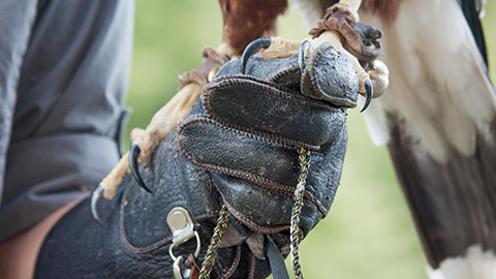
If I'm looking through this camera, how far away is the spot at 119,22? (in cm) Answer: 66.8
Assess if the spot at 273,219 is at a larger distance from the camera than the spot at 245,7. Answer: no
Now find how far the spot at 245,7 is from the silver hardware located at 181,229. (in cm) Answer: 14.5
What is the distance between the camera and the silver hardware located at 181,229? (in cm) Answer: 46.6
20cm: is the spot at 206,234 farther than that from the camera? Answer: yes
